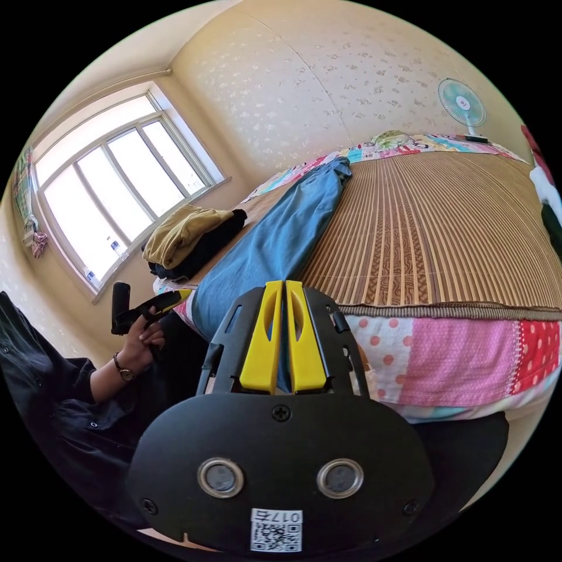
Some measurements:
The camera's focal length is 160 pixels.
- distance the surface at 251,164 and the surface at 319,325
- 208.0 centimeters
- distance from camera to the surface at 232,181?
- 163.0 centimeters
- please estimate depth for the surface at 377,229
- 21.4 centimeters
